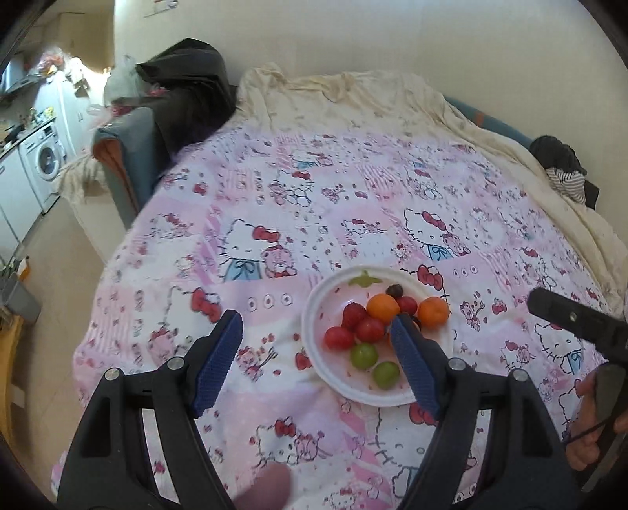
Quick one: the point at 420,79 or the point at 426,309, which is farther out from the camera?
Answer: The point at 420,79.
What's the distance from my viewpoint to the point at 421,138? Give it in meters.
Answer: About 0.886 m.
What is the distance between the camera and the point at 325,96? Give it in meters.
Answer: About 1.093 m.
So how far away from us is the point at 218,192 in this picture? Give it in meters.
Answer: About 0.413 m.
Find the depth of the point at 496,132. Give it in meters.
Answer: About 0.809 m.
What's the distance between the point at 218,192 and the point at 325,96? Give it in meters.
Answer: About 1.012 m.
